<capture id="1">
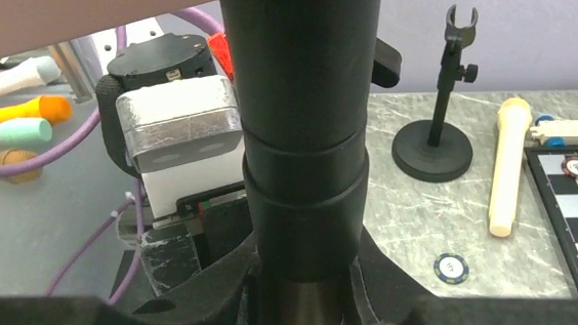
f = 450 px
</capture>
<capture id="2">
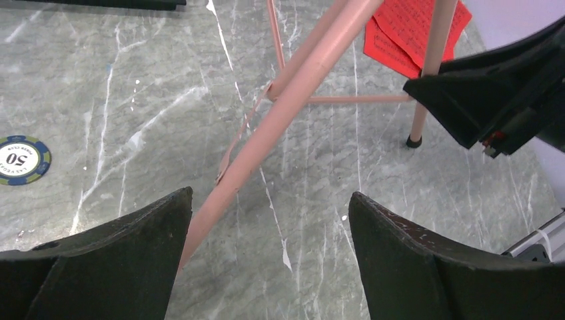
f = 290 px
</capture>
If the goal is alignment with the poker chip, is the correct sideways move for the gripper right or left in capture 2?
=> left
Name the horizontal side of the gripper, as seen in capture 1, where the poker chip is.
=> right
